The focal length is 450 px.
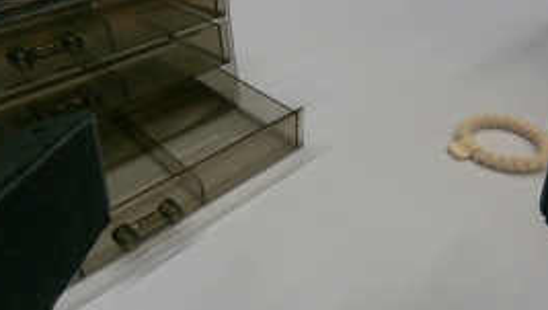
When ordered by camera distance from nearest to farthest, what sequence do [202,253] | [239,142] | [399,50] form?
[202,253]
[239,142]
[399,50]

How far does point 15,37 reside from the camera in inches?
8.56

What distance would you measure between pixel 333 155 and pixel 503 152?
0.354 feet

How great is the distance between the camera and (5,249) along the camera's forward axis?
6.5 centimetres

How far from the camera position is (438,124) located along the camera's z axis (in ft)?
1.010

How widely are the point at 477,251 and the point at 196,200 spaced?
148mm

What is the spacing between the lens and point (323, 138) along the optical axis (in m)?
0.303

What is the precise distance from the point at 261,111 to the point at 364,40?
0.180 meters

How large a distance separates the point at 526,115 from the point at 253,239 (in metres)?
0.216

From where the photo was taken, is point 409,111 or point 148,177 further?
point 409,111

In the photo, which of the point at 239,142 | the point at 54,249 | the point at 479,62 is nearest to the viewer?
the point at 54,249

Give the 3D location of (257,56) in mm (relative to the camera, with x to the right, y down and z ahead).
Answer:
(-15, -92, 415)

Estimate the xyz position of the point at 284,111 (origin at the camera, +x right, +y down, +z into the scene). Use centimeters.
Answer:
(0.7, -2.7, 28.2)

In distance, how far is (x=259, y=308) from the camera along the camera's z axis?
201mm

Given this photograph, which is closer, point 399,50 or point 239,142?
point 239,142

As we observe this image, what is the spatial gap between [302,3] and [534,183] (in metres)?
0.360

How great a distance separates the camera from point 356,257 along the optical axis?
0.220 metres

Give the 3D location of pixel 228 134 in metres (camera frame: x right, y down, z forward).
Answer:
(-0.031, -0.014, 0.306)

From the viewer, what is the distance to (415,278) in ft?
0.681

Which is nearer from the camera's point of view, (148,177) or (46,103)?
(46,103)

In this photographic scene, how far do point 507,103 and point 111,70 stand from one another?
0.275m

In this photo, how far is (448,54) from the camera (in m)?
0.393

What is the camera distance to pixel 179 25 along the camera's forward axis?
27.6cm
